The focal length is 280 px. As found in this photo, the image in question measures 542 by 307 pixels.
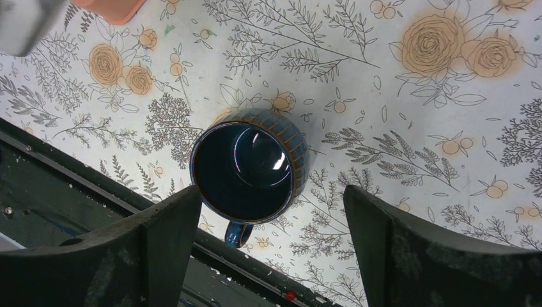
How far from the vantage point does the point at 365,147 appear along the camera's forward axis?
8.90 inches

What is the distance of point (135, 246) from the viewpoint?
0.081 metres

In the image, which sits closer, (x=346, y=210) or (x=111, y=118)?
(x=346, y=210)

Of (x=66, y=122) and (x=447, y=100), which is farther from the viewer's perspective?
(x=66, y=122)

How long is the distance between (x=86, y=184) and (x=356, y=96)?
12.06 inches

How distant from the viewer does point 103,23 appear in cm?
26.2

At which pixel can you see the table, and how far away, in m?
(415, 127), 0.213 m

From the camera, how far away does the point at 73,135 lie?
302 millimetres

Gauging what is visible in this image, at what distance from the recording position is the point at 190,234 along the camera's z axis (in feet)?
0.430

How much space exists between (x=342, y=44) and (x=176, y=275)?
193 millimetres

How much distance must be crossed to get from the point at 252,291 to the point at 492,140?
0.830 feet

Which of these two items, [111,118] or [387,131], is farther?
[111,118]

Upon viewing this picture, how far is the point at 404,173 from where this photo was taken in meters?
0.223

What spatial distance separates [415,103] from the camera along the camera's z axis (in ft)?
0.688

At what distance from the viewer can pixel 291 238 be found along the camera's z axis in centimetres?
26.1

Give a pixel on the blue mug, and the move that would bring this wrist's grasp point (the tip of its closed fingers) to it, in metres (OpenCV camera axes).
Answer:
(248, 165), offset (-0.021, -0.011, 0.100)

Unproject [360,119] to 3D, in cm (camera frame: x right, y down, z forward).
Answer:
(7.0, -3.0, 22.3)

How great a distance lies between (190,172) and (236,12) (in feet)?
0.451

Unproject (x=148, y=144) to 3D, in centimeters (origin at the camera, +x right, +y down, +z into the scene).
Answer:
(-12.7, -1.3, 27.9)
